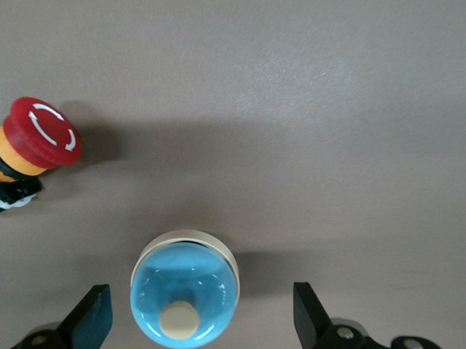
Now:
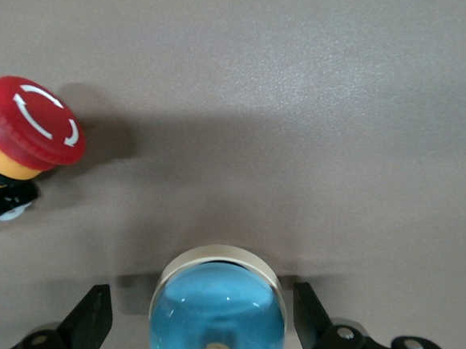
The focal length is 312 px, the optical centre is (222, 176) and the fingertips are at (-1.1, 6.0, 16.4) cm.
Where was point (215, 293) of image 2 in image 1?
[181, 264]
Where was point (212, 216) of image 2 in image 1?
[182, 206]
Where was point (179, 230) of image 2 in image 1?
[155, 218]
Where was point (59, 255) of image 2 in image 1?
[57, 237]
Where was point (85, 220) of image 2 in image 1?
[78, 209]
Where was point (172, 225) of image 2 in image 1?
[149, 214]
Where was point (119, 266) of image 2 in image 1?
[106, 246]
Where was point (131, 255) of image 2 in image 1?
[116, 237]
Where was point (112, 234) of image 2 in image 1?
[100, 220]
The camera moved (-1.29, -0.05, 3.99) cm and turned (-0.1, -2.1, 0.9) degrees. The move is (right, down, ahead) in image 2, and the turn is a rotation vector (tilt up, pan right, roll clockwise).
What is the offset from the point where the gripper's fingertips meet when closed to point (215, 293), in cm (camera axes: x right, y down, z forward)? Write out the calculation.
Same point in image 1: (181, 264)
Lens distortion: small
With the camera's turn undone = (181, 264) rotated by (0.1, 2.1, -0.9) degrees = (194, 264)
Disparity in y = 264 - 293 = -29 px
Pixels from centre = 264 - 176 = 88 px
Depth = (focal length * move down - pixels from centre * move ahead) / disparity = (312 * (-0.05) - 88 * 3.99) / (-29) = (-15.6 - 351.12) / (-29) = -366.72 / (-29) = 12.6 cm
Right of the camera = (x - centre x) * depth / focal length = (215 - 222) * 12.6 / 312 = -0.3 cm
Down from the camera = (y - centre y) * depth / focal length = (293 - 176) * 12.6 / 312 = 4.7 cm
Offset = (right, down, depth) - fingertips = (-0.3, 4.7, 12.6) - (-1.1, 6.0, 16.4) = (0.8, -1.3, -3.8) cm
Between the fingers? maybe
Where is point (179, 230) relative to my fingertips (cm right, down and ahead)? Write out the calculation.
Same point in image 1: (155, 218)
Lens distortion: small
With the camera's turn undone = (155, 218) rotated by (0.1, 2.1, -0.9) degrees = (168, 218)
Disparity in y = 218 - 230 = -12 px
Pixels from centre = 218 - 176 = 42 px
Depth = (focal length * move down - pixels from centre * move ahead) / disparity = (312 * (-0.05) - 42 * 3.99) / (-12) = (-15.6 - 167.58) / (-12) = -183.18 / (-12) = 15.3 cm
Right of the camera = (x - centre x) * depth / focal length = (179 - 222) * 15.3 / 312 = -2.1 cm
Down from the camera = (y - centre y) * depth / focal length = (230 - 176) * 15.3 / 312 = 2.6 cm
Offset = (right, down, depth) - fingertips = (-2.1, 2.6, 15.3) - (-1.1, 6.0, 16.4) = (-1.0, -3.4, -1.1) cm
Between the fingers? no
